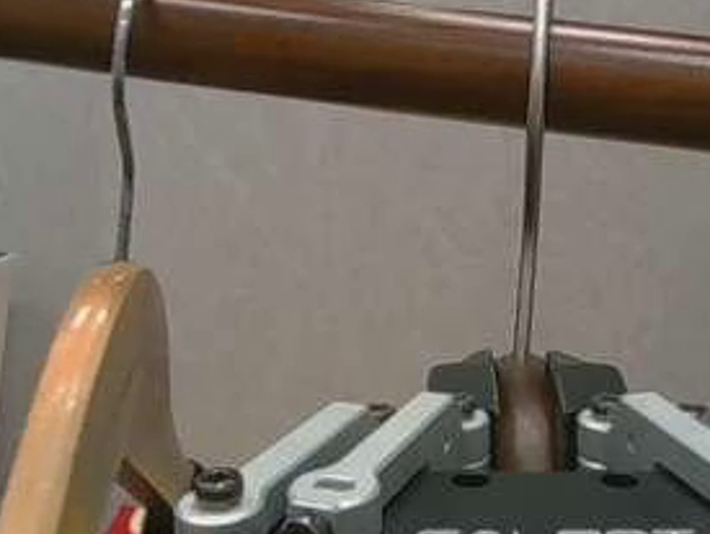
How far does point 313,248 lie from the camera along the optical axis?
100.6cm

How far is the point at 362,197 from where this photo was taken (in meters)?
0.995

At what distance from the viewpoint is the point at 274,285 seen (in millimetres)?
1020

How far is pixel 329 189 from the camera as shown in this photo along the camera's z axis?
3.266 ft

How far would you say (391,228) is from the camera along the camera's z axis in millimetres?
994

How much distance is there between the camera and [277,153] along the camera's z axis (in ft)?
3.254

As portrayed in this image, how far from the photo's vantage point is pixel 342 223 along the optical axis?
1002mm
